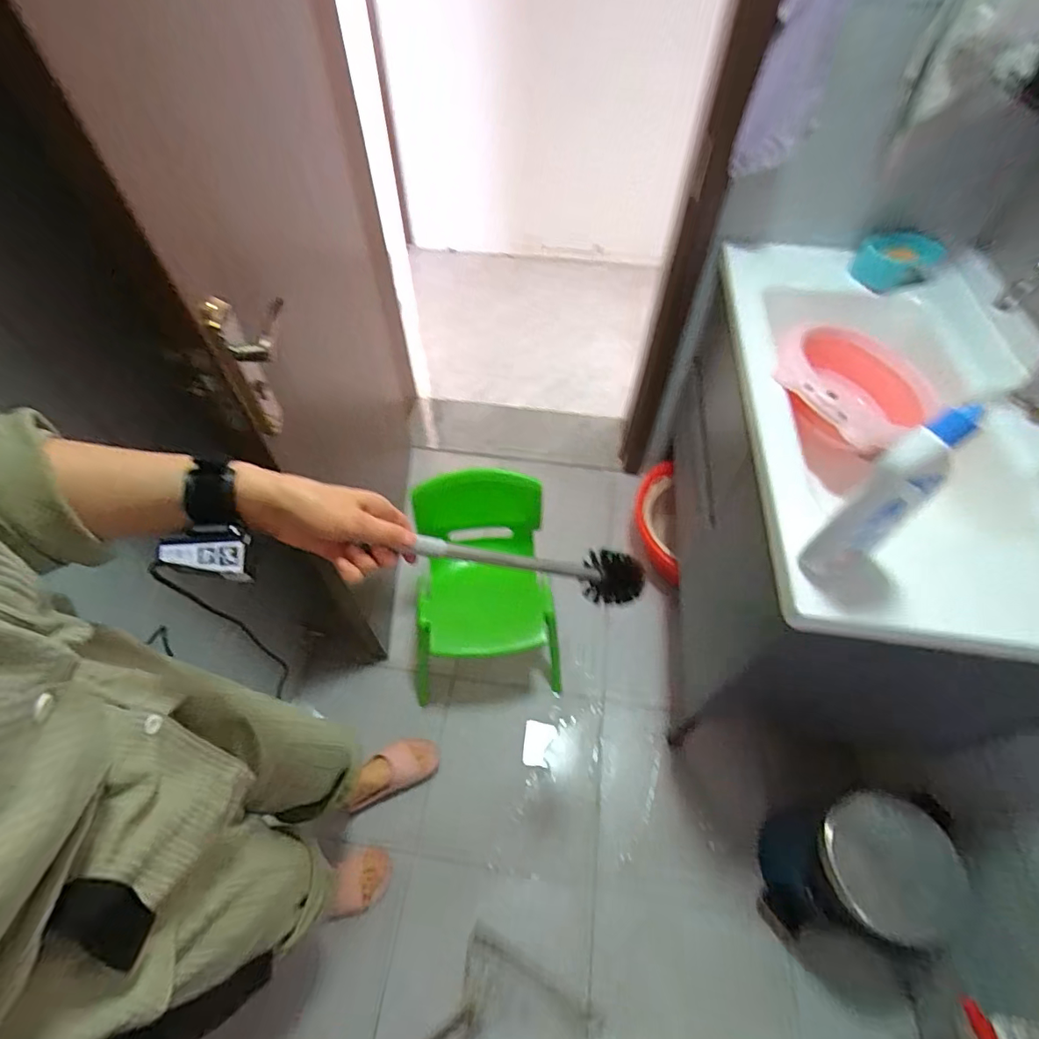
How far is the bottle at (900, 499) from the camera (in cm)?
53.9
